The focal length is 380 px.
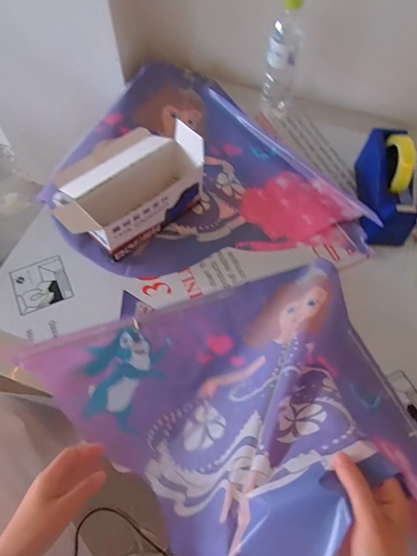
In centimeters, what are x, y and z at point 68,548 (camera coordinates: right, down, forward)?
(-17.8, 34.5, 46.7)

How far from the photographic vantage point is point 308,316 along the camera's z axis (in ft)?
1.818

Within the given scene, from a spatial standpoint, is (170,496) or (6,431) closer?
(170,496)

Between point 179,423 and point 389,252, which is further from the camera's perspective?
point 389,252

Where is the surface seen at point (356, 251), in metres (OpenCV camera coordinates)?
(0.271, -0.049, 0.699)

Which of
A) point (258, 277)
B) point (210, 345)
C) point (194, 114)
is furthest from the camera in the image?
point (194, 114)

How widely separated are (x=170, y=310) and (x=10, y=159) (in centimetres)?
110.3

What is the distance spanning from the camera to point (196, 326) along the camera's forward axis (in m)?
0.621

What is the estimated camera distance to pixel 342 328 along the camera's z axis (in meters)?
0.619

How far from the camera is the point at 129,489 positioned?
0.880 meters

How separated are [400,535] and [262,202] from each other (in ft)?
1.869

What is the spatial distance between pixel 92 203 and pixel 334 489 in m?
0.539

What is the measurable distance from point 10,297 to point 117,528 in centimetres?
58.4

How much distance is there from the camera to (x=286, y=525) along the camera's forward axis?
33.4cm

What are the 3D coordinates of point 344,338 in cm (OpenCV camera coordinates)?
(21.9, 9.8, 61.3)

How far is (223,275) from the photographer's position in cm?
67.2

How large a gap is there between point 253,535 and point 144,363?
12.08 inches

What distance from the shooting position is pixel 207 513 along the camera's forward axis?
409mm

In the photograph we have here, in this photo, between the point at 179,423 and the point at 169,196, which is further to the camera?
the point at 169,196

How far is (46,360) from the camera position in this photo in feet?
1.943

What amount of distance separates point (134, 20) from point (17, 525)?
92.5 cm

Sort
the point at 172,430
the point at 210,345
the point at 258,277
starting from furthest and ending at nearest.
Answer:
the point at 258,277 > the point at 210,345 > the point at 172,430

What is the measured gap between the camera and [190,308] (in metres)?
0.638
